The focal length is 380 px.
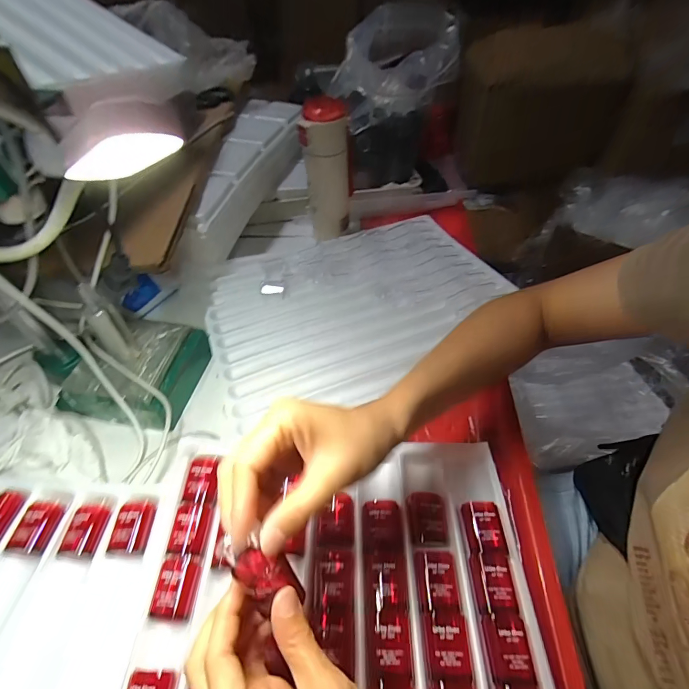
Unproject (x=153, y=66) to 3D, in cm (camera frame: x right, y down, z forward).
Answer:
(-24.1, -35.1, 48.9)

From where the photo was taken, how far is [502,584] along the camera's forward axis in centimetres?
28.8

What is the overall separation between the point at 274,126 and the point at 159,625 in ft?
2.470

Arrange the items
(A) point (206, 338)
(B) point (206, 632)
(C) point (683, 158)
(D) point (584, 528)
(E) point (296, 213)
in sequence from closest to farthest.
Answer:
(B) point (206, 632)
(D) point (584, 528)
(A) point (206, 338)
(E) point (296, 213)
(C) point (683, 158)

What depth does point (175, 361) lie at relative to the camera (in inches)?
17.39

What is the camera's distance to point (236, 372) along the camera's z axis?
0.447 m

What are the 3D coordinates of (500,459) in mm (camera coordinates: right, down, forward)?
(166, 123, 406)

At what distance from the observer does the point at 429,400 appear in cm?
28.1

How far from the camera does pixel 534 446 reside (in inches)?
26.48

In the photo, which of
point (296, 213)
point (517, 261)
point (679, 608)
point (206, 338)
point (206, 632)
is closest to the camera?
point (206, 632)

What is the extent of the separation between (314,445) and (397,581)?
15.4 cm

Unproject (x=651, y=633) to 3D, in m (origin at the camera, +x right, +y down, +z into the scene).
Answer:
(0.222, 0.210, 0.273)

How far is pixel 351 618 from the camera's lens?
0.904ft

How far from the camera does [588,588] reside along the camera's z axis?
0.336 metres

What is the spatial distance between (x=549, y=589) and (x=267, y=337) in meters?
0.389

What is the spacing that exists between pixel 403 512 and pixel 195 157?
553 mm

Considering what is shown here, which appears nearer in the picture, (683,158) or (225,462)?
(225,462)

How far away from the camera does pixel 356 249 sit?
59.0 centimetres

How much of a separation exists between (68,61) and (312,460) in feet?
1.682

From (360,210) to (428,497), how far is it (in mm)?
531

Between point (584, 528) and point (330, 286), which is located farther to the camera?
point (330, 286)

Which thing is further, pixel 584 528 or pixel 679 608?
pixel 584 528

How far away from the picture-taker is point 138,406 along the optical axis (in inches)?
15.96
